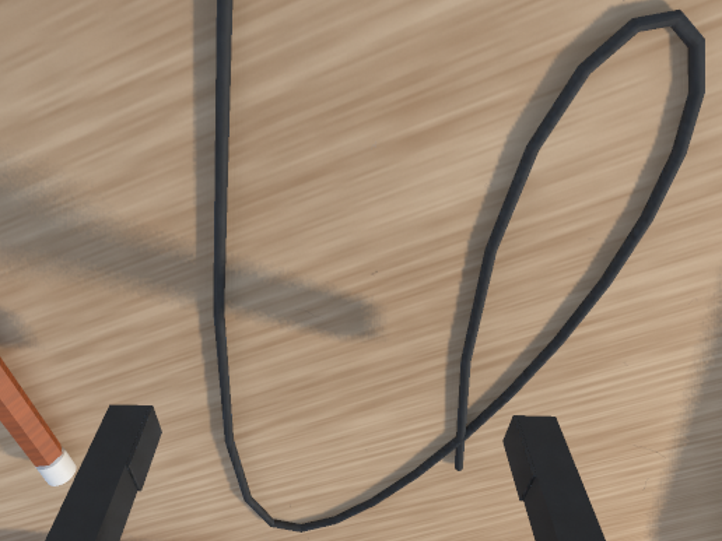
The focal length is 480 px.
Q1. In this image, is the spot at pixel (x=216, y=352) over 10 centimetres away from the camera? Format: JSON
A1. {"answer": true}

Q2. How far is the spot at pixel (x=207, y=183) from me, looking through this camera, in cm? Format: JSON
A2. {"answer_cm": 11.1}

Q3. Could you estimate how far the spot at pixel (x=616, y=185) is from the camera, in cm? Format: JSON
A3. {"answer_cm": 11.9}

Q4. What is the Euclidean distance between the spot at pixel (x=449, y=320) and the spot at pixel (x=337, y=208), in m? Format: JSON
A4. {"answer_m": 0.048}

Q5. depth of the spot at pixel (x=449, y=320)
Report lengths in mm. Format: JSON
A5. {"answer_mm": 139}

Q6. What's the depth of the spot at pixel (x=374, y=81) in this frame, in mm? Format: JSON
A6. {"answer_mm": 102}

